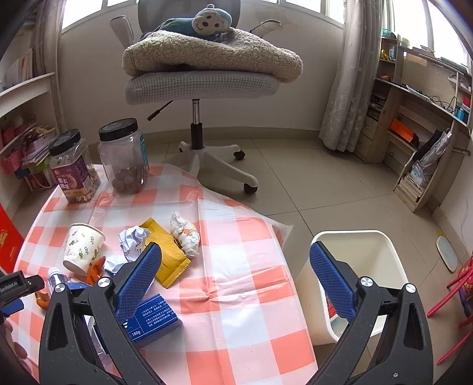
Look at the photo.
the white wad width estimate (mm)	39
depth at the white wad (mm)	282
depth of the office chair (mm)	386
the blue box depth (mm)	148
